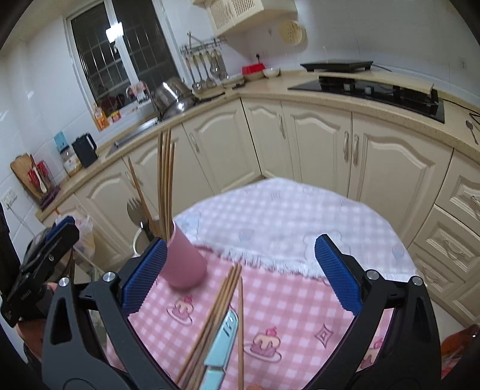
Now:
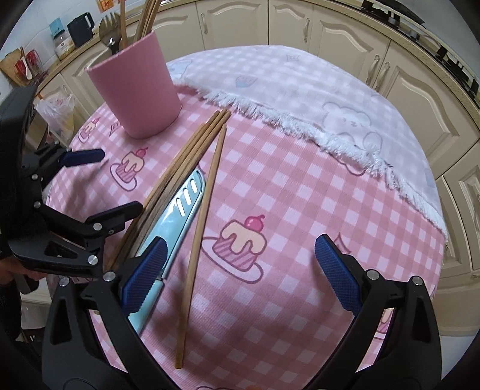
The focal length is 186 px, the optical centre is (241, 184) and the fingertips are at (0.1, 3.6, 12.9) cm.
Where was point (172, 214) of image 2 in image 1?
[221, 336]
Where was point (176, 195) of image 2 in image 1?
[221, 326]
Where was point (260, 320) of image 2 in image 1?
[285, 380]
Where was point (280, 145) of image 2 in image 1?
[278, 282]
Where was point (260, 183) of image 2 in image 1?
[270, 309]
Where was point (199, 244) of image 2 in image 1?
[242, 349]
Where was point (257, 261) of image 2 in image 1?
[276, 351]
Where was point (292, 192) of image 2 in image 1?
[290, 310]
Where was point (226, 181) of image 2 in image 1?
[250, 313]
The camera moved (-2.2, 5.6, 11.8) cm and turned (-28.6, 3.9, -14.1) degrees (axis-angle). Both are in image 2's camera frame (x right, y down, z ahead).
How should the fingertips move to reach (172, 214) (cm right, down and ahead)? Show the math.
Same point in image 1: (221, 336)
Lens distortion: too large to triangulate
Depth ≈ 14.5 cm
Right of the camera ≈ -5.8 cm
Down from the camera ≈ 2.5 cm
Offset = (right, down, depth) − fingertips = (-5.8, 2.5, 14.5) − (0.1, 3.6, 12.9) = (-5.9, -1.1, 1.6) cm
Between the fingers? no
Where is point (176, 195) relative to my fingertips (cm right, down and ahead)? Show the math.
Same point in image 1: (221, 326)
Lens distortion: too large to triangulate
Depth ≈ 15.2 cm
Right of the camera ≈ -5.6 cm
Down from the camera ≈ 1.0 cm
Offset = (right, down, depth) − fingertips = (-5.6, 1.0, 15.2) − (0.1, 3.6, 12.9) = (-5.7, -2.6, 2.3) cm
Between the fingers? no
